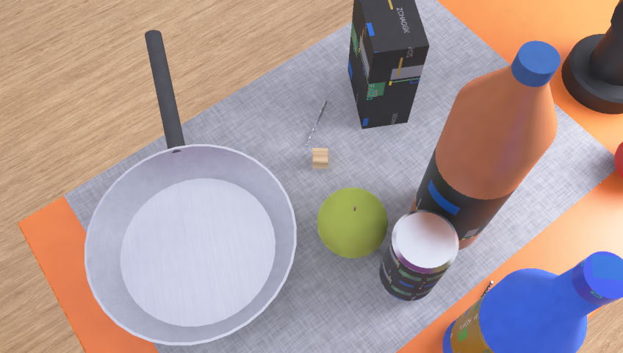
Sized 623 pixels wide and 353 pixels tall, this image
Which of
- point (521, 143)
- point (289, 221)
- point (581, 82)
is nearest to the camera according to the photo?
point (521, 143)

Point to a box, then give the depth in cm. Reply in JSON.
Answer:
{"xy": [386, 59], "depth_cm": 59.7}

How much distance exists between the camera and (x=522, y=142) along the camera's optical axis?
43.0 centimetres

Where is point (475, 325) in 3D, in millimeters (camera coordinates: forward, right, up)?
(478, 145, -132)

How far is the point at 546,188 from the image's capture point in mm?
685

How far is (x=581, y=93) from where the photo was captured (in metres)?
0.726

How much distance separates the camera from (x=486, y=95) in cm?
42.9

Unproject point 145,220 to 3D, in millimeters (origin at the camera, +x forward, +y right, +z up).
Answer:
(666, -204, -54)

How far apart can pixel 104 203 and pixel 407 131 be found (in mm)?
393

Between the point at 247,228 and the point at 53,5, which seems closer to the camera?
the point at 247,228

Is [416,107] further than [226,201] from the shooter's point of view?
Yes

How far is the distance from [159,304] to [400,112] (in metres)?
0.380

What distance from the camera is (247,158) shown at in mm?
657

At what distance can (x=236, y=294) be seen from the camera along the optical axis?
624 millimetres

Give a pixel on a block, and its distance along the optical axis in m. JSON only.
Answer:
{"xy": [319, 158], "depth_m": 0.683}

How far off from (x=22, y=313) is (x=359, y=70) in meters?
1.261

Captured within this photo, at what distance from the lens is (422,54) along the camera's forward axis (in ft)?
1.963

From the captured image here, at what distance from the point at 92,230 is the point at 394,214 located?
35.9 centimetres

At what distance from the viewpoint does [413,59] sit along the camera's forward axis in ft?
1.981

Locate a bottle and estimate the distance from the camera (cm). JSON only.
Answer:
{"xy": [491, 141], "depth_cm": 43.5}
